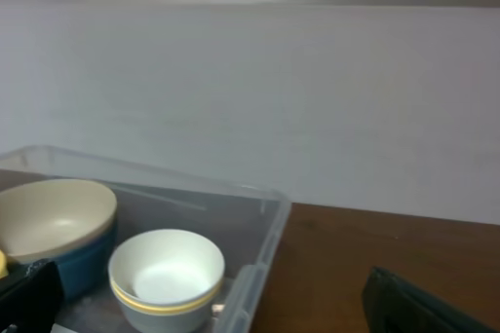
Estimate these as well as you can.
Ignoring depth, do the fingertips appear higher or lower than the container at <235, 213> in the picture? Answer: Lower
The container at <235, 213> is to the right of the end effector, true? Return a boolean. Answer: True
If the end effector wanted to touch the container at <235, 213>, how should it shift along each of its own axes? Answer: Right 3.1 cm, down 12.4 cm, forward 24.5 cm
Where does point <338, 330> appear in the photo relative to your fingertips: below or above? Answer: Below
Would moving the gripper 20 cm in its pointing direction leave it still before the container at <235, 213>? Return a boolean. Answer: True
